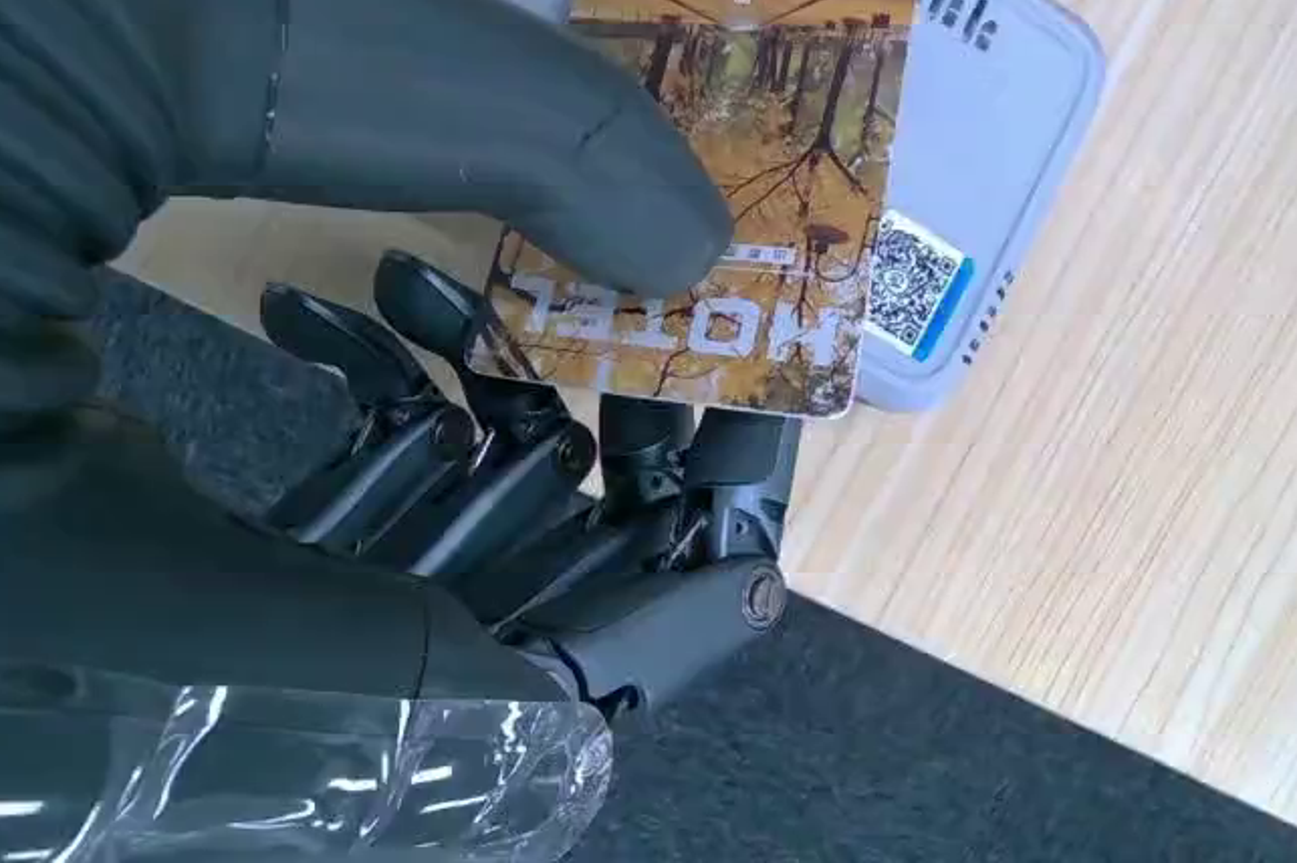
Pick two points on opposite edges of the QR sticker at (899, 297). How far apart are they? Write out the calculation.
Actual span ≈ 2.1 cm
Opposite edges: (879, 333), (934, 237)
Apparent span = √((934 − 879)² + (333 − 237)²) = 111 px
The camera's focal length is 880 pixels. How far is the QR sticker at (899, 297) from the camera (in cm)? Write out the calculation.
Distance = focal length × actual span / apparent span = 880 × 2.1 / 111 = 16.6 cm
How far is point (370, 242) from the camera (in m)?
0.185
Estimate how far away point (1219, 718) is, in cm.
23.5
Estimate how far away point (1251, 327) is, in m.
0.220
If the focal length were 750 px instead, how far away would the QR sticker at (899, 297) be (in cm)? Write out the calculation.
Distance = focal length × actual span / apparent span = 750 × 2.1 / 111 = 14.2 cm
